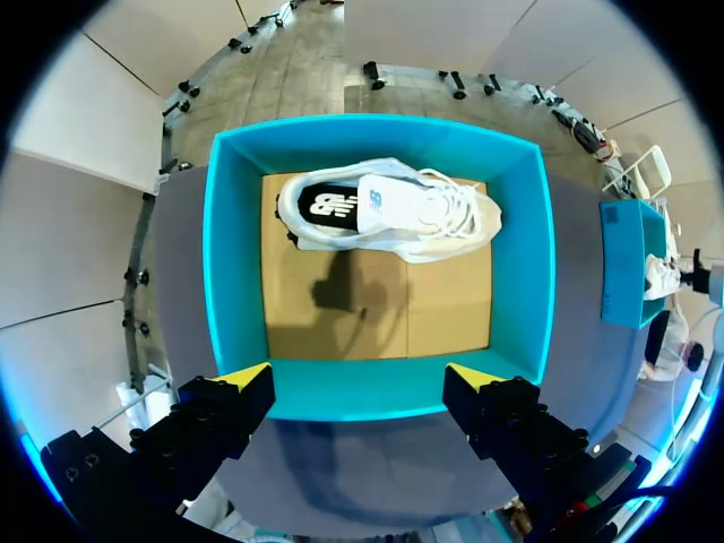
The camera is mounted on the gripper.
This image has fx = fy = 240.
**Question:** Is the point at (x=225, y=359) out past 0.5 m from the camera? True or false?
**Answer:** False

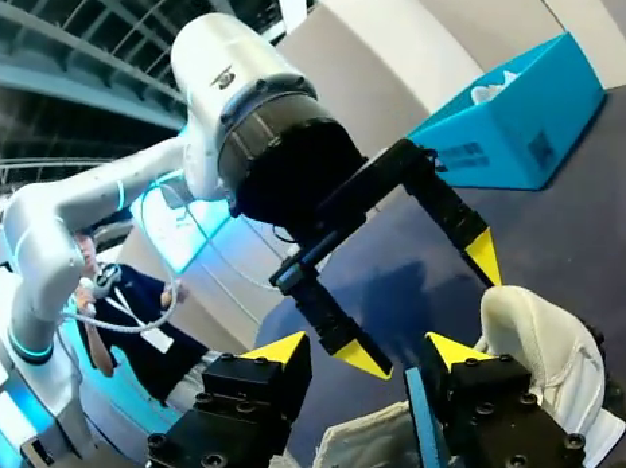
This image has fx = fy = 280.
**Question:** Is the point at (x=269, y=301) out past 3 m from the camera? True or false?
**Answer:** False

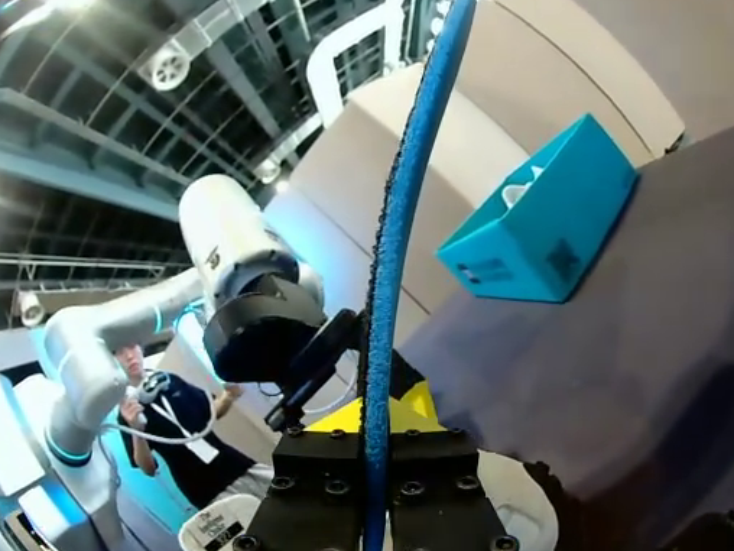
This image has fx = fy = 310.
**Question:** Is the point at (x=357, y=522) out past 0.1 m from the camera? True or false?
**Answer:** False

